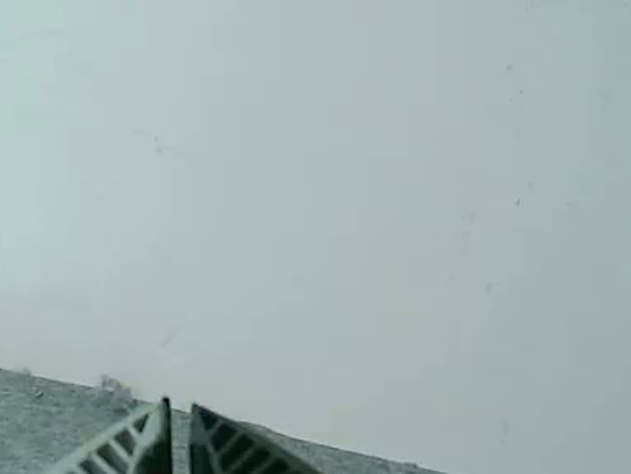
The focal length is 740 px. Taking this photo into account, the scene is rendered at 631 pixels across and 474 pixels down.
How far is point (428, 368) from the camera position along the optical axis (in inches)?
18.75

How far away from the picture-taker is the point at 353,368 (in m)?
0.48

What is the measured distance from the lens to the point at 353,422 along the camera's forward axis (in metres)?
0.49

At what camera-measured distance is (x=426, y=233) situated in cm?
46.0

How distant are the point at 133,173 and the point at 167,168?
0.078ft

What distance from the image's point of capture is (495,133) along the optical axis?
0.44m

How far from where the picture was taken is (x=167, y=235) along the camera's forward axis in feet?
1.58

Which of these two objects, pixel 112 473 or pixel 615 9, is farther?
pixel 615 9

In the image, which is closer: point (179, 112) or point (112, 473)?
point (112, 473)

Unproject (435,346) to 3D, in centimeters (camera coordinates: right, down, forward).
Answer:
(7.6, 7.0, 47.3)

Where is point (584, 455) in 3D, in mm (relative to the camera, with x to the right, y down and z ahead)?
(168, 137, 474)

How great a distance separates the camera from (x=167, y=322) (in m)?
0.49

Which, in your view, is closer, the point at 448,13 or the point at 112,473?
the point at 112,473

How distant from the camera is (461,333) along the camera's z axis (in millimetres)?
469

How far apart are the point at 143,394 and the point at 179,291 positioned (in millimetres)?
82

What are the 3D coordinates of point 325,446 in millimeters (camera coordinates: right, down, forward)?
(7, 141, 490)

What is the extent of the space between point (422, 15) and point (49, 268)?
28.9 cm

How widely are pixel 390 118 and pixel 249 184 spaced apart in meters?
0.10

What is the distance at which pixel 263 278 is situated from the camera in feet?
1.57

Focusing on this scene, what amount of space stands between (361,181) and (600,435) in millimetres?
217

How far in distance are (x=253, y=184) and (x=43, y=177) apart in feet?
0.47
